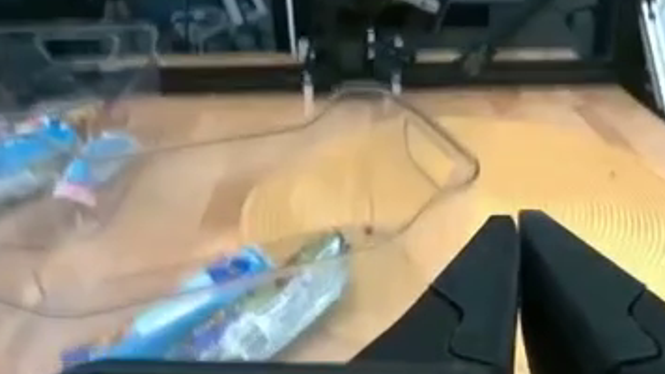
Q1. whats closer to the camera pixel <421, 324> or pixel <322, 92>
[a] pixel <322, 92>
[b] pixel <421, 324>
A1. [b]

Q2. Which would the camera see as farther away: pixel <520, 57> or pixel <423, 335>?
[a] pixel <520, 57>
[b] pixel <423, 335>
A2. [a]

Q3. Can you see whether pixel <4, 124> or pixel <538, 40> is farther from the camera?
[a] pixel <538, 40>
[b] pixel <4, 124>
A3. [a]

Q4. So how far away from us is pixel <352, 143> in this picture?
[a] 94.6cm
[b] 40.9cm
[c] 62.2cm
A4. [c]

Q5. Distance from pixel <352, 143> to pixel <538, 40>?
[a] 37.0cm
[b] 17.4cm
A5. [a]

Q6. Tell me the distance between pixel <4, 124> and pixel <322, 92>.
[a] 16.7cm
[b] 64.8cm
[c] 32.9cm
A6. [c]

